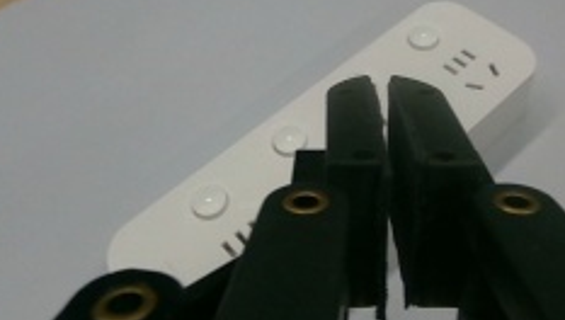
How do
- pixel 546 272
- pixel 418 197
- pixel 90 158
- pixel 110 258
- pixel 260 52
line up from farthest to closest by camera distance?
pixel 260 52 > pixel 90 158 > pixel 110 258 > pixel 418 197 > pixel 546 272

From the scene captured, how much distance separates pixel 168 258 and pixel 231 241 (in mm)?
25

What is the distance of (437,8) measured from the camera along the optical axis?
0.843ft

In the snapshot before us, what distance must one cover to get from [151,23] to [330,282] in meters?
0.307

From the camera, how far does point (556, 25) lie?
27.9 cm

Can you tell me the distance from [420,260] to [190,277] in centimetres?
13.4

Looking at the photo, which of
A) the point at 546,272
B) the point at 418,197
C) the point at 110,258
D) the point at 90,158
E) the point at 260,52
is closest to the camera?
the point at 546,272

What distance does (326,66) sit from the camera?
292 millimetres

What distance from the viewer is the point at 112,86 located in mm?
313

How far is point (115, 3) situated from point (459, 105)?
24.1cm

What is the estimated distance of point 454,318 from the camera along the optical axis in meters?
0.204

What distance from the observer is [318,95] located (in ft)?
0.791

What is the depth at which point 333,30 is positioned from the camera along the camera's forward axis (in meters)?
0.307

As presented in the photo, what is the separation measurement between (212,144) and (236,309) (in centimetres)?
22.1

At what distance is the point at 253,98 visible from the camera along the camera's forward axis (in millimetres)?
288

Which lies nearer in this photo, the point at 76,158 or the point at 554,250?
the point at 554,250

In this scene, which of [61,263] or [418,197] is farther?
[61,263]

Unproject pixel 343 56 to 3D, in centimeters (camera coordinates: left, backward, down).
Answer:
(-3.5, -29.4, -5.8)

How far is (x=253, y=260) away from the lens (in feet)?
0.214

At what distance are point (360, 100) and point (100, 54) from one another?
0.868ft

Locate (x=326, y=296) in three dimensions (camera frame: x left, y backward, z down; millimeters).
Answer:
(-5, -59, 15)

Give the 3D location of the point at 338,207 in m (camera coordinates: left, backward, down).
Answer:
(-0.008, -0.074, 0.007)

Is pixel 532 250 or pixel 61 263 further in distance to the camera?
pixel 61 263
